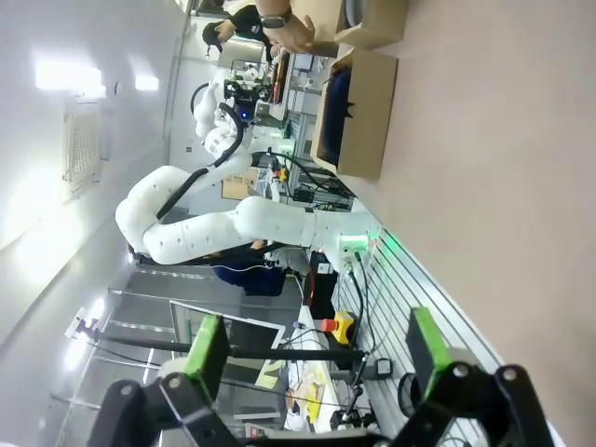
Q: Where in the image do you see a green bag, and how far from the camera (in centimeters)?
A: green bag not visible
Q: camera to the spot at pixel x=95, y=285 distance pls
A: 300 centimetres
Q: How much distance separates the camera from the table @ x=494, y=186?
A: 32 centimetres
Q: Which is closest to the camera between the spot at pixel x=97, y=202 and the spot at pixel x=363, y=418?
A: the spot at pixel x=363, y=418
